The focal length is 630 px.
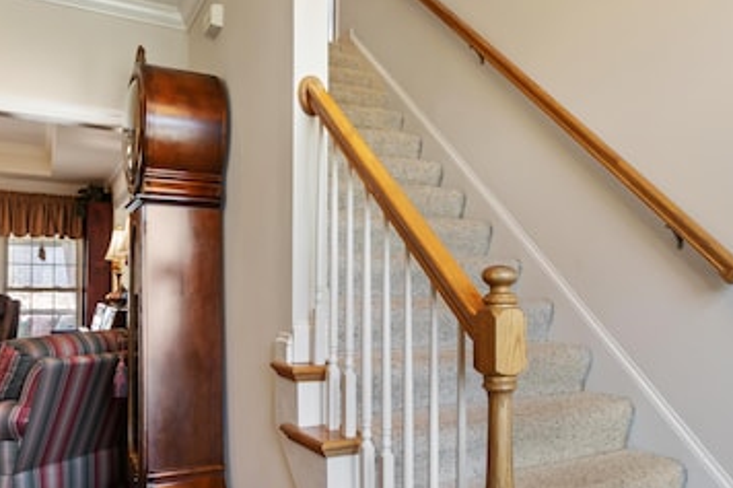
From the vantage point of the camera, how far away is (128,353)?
3242 mm

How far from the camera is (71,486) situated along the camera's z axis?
356 cm

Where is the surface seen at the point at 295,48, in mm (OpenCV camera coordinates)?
(-218, -641, 2234)

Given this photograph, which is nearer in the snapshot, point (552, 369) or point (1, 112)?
point (552, 369)

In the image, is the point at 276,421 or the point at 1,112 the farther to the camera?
the point at 1,112

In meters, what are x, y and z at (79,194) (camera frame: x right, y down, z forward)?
(-3.62, -0.58, 8.87)

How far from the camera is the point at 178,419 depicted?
276 cm

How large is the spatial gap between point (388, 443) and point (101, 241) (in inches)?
311

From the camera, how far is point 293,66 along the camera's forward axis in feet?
7.33

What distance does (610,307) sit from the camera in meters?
2.42

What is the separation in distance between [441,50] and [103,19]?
1.86 m

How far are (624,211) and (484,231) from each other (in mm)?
796

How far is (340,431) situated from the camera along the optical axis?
71.2 inches

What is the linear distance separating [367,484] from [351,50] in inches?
149

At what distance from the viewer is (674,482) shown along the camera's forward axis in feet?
6.58

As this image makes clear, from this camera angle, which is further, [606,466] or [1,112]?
[1,112]

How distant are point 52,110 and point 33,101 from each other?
0.29ft

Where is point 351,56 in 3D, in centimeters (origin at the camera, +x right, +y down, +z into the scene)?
(-7, -131, 469)

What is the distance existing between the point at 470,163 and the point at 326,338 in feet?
5.53

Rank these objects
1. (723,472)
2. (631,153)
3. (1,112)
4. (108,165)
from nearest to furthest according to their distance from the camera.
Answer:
(723,472) → (631,153) → (1,112) → (108,165)

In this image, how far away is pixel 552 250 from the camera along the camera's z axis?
9.03 ft

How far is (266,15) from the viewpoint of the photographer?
2531 mm

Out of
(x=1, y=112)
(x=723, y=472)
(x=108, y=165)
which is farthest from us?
(x=108, y=165)
